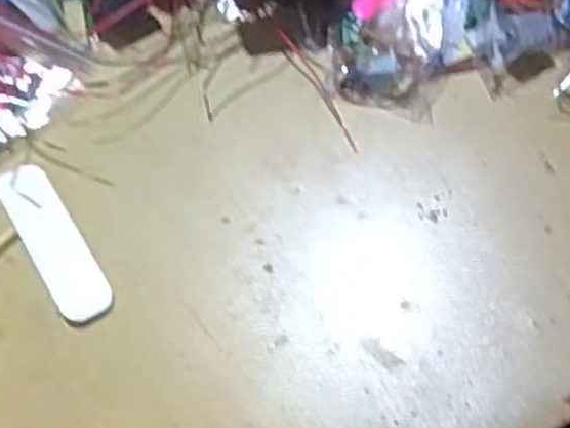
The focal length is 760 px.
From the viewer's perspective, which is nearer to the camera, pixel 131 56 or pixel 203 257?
pixel 203 257

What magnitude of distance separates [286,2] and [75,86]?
0.135 metres

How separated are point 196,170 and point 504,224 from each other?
7.01 inches

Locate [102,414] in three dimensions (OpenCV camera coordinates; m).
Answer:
(-0.091, 0.101, 0.393)

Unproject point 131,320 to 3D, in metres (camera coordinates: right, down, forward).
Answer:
(-0.079, 0.057, 0.414)

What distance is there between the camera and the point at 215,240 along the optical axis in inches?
16.87

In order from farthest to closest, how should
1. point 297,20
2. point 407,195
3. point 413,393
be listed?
point 297,20 > point 407,195 > point 413,393

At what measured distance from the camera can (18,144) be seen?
0.473 metres

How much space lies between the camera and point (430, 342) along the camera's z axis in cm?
38.2

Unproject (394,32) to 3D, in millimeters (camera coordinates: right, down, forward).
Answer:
(64, -104, 446)

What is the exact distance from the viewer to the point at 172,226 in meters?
0.437

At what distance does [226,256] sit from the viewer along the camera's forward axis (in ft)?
1.389

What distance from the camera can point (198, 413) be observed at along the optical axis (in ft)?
1.259

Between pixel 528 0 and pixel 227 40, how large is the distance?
0.184 metres

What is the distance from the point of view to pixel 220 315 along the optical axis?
406 millimetres

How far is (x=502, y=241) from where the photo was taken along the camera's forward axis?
1.315 ft

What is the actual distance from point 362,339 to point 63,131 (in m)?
0.219

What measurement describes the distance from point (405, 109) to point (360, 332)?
0.457ft

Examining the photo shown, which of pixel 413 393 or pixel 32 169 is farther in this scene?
pixel 32 169

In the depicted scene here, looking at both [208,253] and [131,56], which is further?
[131,56]

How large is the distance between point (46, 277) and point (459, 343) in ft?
0.732

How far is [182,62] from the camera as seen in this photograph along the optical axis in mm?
488

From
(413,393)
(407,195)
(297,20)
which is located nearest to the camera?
(413,393)
